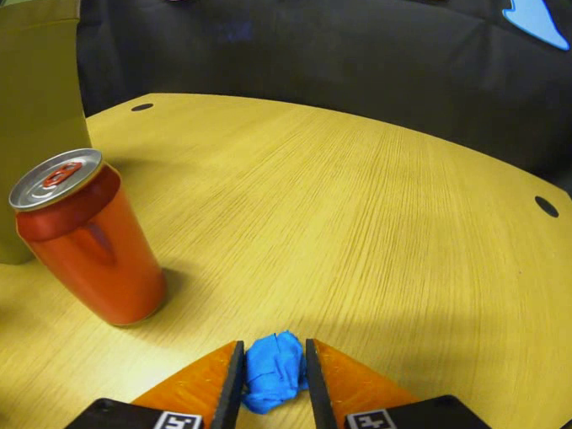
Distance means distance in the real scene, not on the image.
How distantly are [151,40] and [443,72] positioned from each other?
815mm

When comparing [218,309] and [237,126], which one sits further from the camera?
[237,126]

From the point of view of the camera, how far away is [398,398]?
0.07 metres

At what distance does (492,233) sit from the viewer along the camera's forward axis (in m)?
0.23

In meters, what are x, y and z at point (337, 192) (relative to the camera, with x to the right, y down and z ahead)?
(0.054, -0.026, 0.278)

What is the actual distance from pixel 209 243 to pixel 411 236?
6.91 inches

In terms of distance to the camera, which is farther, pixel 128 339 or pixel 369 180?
pixel 369 180

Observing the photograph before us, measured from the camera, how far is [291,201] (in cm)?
26.0

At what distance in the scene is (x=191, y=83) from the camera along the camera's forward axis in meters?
0.67

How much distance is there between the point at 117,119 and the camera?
50.9cm

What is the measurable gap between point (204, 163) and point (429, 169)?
0.31m

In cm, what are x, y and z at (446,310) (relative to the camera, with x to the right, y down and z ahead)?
(11.8, 7.8, 15.9)

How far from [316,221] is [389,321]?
0.12m

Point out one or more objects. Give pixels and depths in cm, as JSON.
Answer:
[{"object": "table", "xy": [377, 209], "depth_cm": 25.7}, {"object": "blue crumpled paper", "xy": [274, 373], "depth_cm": 10.5}, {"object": "can", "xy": [91, 252], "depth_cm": 10.2}]

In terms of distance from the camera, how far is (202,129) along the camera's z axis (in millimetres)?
427

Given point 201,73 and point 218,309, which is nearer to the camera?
point 218,309

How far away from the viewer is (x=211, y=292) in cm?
16.9

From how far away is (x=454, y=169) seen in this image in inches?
14.15
